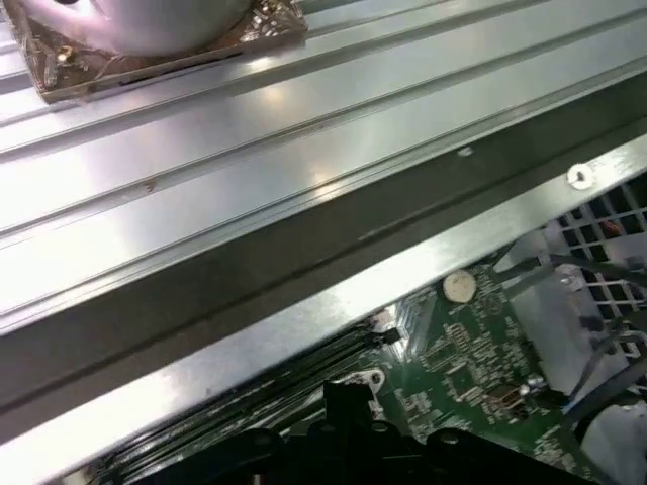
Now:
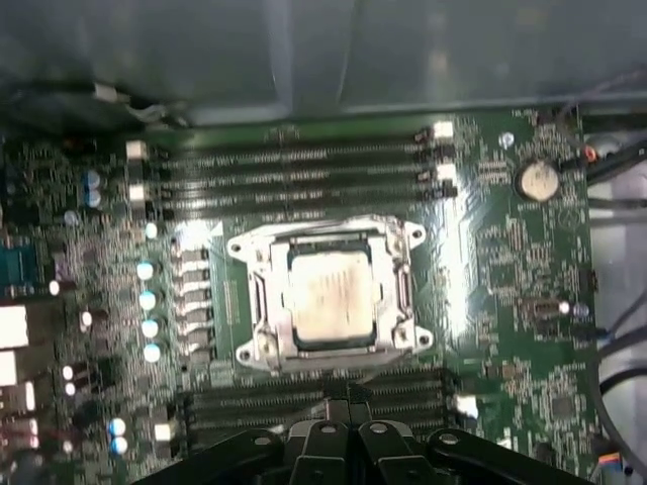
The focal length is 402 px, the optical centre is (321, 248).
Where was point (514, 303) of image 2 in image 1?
[480, 402]
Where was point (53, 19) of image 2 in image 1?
out of view
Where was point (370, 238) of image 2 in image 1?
hidden
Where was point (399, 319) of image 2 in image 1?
hidden
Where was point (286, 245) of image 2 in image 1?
hidden
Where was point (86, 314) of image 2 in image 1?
out of view
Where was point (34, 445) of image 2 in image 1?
out of view
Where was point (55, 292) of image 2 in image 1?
out of view
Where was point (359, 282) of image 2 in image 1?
hidden
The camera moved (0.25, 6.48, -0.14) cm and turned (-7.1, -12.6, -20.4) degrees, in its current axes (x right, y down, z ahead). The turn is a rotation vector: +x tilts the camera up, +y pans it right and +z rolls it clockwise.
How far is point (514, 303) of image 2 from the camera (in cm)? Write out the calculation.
Same point in image 1: (480, 402)
Lens distortion: small
Without the rotation = (480, 402) rotated by (7.1, 12.6, 20.4) degrees = (519, 424)
Parallax in y = 424 - 303 = 121 px
Pixels from centre = 424 - 248 = 176 px
Depth = (focal length · move down - pixels from centre · move ahead) / parallax = (402 · 6.48 - 176 · (-0.14)) / 121 = (2604.96 - (-24.64)) / 121 = 2629.6 / 121 = 21.7 cm
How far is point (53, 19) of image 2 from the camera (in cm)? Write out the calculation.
Same point in image 1: out of view, so can't triangulate
Depth ≈ 11.4 cm
